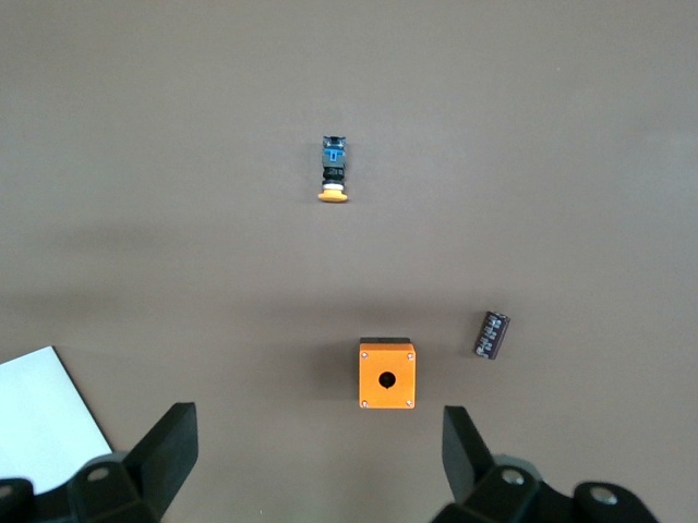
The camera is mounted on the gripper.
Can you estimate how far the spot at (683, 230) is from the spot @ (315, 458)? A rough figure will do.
Around 61 cm.
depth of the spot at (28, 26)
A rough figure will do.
The spot at (28, 26) sits about 57 cm away.
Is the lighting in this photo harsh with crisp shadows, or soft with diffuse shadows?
Soft, with diffuse shadows.
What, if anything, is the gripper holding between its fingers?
Nothing; it is empty.
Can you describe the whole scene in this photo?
A plain grey-beige surface holds a few small, spread-out items: an orange box-like object with a dark round hole, a dark cylinder with pale lettering, and a blue and black part with a yellow end. A flat white piece lies at the left edge. Two black gripper fingers reach in from the bottom corners.
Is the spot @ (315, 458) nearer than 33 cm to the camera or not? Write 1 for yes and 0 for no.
0
